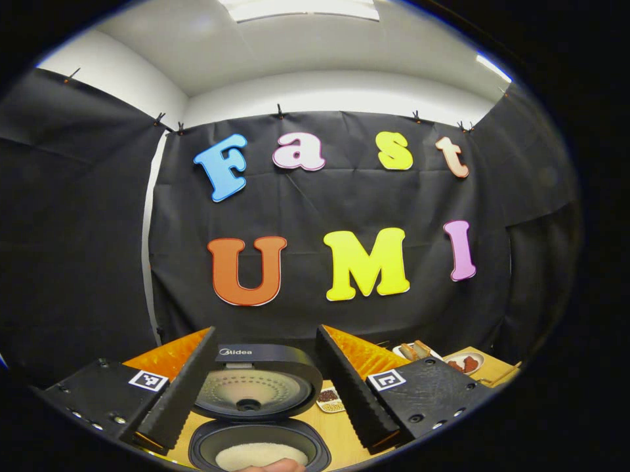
Which is at less depth: the point at (213, 278) or the point at (400, 109)?
Answer: the point at (213, 278)
Checking: how far is the point at (336, 147) from my camera right now?
Answer: 81.7 centimeters
Let me know the depth of the point at (254, 228).
Answer: 73.9 centimeters
Not the pixel distance, the real one: how far is the point at (242, 227) from the point at (400, 109)?
Answer: 107.9 centimeters
What's the distance from my viewpoint to the point at (400, 293)?
Answer: 71.4 centimeters
